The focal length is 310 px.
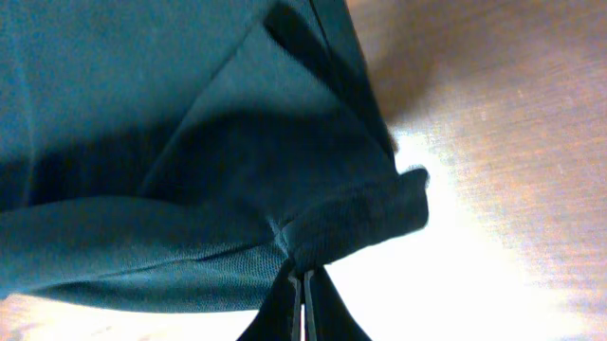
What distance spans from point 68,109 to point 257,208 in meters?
0.148

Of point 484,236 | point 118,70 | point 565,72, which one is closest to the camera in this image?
point 565,72

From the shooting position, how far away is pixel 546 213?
14.1 cm

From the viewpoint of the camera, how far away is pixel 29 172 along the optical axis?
0.232m

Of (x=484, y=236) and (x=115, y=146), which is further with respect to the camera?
(x=115, y=146)

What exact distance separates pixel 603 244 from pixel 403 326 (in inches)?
4.30

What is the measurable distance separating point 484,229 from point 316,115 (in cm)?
10.2

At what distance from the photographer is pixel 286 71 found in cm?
15.3

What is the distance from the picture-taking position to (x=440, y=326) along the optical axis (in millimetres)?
180

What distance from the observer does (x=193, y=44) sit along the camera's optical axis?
6.48 inches

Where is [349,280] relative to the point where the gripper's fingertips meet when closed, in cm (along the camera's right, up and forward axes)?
(3.0, -3.4, 9.4)

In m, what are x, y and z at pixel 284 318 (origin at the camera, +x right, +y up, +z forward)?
(-0.003, -0.031, 0.063)

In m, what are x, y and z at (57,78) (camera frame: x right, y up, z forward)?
(-0.159, 0.059, 0.199)

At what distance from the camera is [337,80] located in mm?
148

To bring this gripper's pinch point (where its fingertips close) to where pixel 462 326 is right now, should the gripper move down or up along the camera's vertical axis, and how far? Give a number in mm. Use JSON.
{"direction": "down", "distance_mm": 56}

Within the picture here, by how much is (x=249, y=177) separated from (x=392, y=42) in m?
0.102

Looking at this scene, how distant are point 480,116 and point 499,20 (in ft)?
0.128

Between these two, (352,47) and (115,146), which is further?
(115,146)

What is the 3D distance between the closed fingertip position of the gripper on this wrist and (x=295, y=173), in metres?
0.080

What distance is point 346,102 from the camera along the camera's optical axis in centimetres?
15.1

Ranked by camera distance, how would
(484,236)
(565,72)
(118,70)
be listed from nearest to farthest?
(565,72) < (484,236) < (118,70)

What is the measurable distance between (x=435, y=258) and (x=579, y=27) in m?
0.118

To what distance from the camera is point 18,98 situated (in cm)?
21.3

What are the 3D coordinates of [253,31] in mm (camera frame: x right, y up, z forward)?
(-23, 68, 152)

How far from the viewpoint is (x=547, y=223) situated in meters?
0.142

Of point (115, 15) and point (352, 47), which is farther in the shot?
point (115, 15)

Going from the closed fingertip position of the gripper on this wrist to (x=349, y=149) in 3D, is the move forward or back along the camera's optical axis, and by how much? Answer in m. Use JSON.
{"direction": "forward", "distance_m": 0.063}
